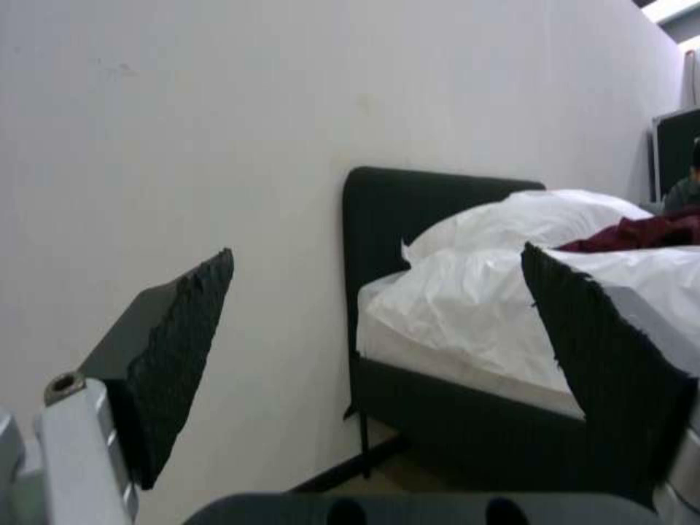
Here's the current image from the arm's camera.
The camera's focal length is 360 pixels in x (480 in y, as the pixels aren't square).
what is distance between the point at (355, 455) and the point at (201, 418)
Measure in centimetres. 52.0 cm
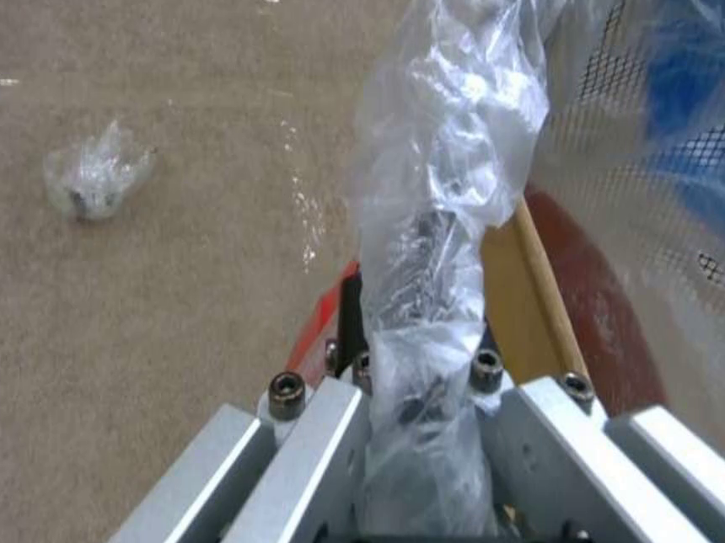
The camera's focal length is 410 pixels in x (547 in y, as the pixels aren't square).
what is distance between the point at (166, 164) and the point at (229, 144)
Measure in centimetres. 8.0 cm
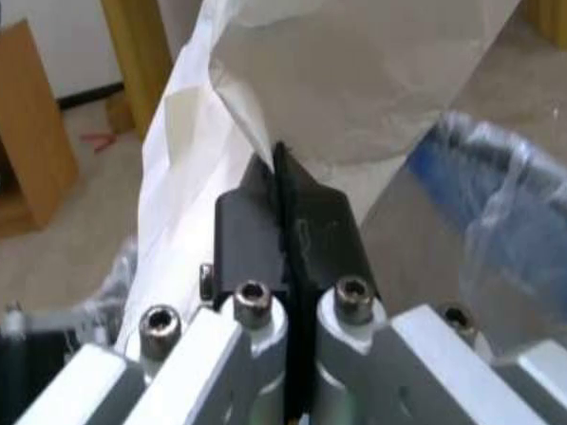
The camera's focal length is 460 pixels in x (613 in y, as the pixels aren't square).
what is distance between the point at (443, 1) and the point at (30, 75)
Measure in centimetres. 153.2 cm
